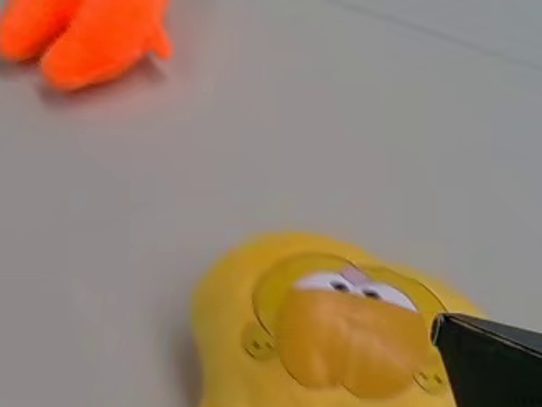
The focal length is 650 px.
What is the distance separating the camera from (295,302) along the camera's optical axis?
191mm

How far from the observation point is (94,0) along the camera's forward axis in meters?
0.303

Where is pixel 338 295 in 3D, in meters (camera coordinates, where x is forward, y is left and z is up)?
(0.193, -0.019, -0.027)

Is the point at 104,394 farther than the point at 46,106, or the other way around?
the point at 46,106

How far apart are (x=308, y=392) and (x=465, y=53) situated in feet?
0.880

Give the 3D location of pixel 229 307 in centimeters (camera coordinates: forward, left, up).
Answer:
(19.6, 1.3, -3.1)

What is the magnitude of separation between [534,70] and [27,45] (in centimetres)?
27.5

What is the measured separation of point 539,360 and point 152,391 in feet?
0.547

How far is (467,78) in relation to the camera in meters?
0.378

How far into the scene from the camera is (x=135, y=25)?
306 mm

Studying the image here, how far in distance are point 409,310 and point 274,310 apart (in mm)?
39

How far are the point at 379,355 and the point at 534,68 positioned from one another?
10.46 inches

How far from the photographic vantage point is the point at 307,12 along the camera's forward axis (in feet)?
1.297

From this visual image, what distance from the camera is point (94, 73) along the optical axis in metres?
0.304

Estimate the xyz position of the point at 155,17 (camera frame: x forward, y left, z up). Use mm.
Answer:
(315, 56, 89)

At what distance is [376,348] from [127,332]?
0.317 feet

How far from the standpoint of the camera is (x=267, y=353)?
18.6 cm

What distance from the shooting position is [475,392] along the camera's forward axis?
0.094m

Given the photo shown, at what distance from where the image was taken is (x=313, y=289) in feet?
0.635
